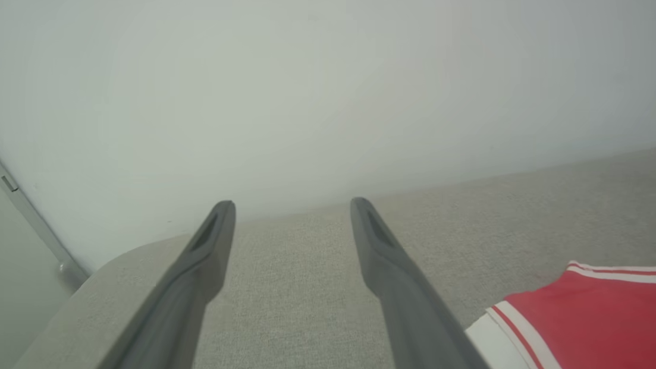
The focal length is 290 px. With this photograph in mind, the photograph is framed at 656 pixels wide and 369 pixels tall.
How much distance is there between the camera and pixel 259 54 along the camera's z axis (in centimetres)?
48.2

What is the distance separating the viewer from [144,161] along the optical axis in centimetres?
54.3

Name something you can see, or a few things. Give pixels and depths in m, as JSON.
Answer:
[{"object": "garment", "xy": [611, 338], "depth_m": 0.200}]

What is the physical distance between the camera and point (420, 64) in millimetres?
510

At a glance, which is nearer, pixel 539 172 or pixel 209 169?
pixel 539 172

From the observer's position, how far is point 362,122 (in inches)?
21.46

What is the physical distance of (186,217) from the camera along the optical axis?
60.6cm

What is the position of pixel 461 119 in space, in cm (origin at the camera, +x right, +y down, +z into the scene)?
(24.9, -12.3, 55.9)

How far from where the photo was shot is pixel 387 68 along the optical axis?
0.508m

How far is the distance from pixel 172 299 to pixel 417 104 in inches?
21.31

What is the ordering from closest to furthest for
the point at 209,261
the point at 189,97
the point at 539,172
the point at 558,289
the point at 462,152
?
the point at 209,261, the point at 558,289, the point at 539,172, the point at 189,97, the point at 462,152

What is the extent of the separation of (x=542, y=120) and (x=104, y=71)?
0.806 meters

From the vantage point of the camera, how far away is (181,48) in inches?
18.30

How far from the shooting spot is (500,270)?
26.9 cm

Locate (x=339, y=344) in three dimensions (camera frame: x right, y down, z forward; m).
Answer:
(0.009, 0.128, 0.229)

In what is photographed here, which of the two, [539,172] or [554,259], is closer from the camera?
[554,259]

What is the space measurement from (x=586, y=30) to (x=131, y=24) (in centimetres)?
77.0

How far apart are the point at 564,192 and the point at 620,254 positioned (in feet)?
0.385
